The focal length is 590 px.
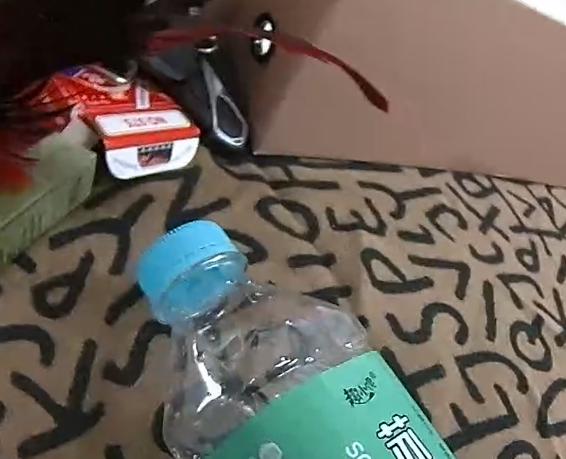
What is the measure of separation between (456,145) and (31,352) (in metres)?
0.253

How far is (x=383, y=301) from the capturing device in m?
0.249

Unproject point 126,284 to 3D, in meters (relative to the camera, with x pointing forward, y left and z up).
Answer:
(0.206, 0.055, -0.018)

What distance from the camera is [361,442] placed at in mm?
123

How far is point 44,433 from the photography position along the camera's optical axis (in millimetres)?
159

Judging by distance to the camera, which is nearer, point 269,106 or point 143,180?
point 143,180

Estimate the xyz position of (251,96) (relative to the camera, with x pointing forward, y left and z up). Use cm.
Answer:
(28.5, 1.6, 6.5)

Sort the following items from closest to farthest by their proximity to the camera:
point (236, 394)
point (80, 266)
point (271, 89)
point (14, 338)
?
point (236, 394)
point (14, 338)
point (80, 266)
point (271, 89)

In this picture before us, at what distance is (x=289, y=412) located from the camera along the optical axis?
125 millimetres

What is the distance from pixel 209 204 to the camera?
251 mm

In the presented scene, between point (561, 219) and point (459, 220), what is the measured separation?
0.112m

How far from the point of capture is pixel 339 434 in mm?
123

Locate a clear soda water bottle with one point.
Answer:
(324, 445)

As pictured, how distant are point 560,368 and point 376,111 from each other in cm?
15.5

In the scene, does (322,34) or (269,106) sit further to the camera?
(269,106)

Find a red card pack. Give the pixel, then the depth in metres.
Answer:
(142, 136), 0.241 metres

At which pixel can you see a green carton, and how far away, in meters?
(23, 210), 0.189 meters

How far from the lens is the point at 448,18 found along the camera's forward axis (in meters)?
0.247

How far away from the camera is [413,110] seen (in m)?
0.295

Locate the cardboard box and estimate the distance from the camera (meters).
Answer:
[411,29], 0.249 meters

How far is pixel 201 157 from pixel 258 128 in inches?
1.23
